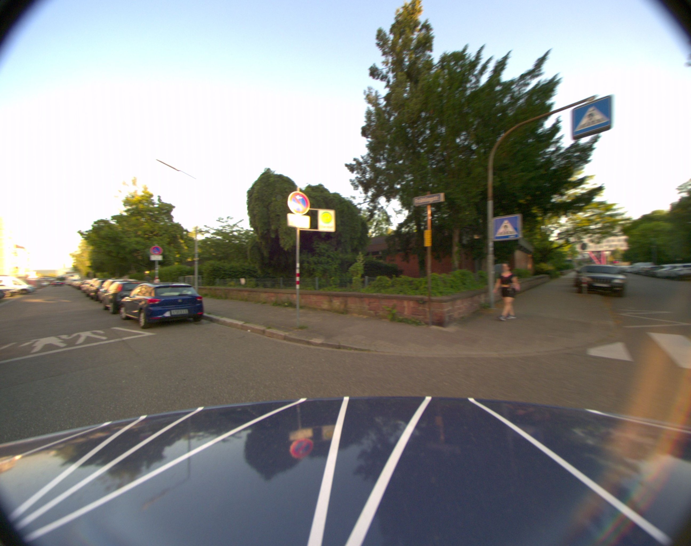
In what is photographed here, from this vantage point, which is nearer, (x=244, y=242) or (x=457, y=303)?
(x=457, y=303)

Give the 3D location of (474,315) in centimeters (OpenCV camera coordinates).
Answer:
(414, 128, 786)

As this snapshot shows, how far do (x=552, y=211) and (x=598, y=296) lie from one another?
17.6 ft

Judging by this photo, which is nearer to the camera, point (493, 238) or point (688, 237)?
point (493, 238)

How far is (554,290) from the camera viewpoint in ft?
53.2

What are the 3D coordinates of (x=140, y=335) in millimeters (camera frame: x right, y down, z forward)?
(-6289, 1808, 7395)

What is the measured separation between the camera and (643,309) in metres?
9.51

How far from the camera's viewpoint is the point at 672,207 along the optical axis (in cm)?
3497

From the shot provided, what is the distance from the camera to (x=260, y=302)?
11831mm

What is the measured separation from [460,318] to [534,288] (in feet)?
46.2

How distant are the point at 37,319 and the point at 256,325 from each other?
1140 cm

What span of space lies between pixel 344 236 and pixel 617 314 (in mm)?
10744

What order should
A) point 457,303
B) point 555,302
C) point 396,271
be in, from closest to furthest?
point 457,303, point 555,302, point 396,271

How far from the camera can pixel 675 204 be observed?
113ft

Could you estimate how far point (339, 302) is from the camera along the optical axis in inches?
341

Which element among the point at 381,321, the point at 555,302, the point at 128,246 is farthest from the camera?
the point at 128,246

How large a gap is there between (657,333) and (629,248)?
90.1 meters

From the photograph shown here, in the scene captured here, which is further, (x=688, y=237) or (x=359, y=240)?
(x=688, y=237)

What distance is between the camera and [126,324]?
358 inches

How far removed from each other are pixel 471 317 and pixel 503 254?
32.3ft

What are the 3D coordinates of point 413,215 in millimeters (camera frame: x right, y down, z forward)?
(3345, -3047, 12200)

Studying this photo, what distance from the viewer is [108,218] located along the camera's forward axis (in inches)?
1192

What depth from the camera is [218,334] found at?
733 centimetres
